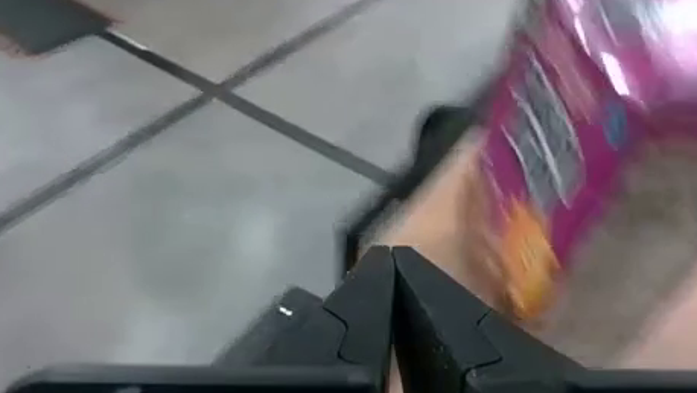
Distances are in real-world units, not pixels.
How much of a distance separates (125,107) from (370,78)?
953 mm

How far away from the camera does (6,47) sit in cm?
206.8

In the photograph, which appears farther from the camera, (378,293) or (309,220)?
(309,220)

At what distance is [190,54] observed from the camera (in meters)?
2.095

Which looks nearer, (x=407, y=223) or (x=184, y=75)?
(x=407, y=223)

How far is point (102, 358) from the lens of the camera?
1167mm

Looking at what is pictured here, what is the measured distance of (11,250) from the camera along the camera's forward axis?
136.3 cm

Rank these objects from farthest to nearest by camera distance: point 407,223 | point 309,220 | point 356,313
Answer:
point 309,220 → point 407,223 → point 356,313

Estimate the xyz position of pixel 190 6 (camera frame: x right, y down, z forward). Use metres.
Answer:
(-0.776, -0.933, 2.395)

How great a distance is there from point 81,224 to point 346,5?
1.644 metres

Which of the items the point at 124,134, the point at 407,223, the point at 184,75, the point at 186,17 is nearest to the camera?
the point at 407,223

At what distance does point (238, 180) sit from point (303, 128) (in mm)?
335

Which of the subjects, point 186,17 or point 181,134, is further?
point 186,17

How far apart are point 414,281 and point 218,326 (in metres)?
1.237

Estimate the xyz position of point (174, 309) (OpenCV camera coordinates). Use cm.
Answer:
(-44.4, 28.8, 126.1)

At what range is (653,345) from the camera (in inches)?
7.54

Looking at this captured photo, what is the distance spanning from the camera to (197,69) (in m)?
2.012

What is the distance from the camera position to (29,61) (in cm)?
201.2

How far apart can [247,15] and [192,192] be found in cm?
117.0

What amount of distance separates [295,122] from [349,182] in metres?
0.356

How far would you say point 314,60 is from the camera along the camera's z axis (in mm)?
2094

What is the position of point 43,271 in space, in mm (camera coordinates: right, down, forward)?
(-819, 201, 1321)

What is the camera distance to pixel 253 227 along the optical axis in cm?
145.4
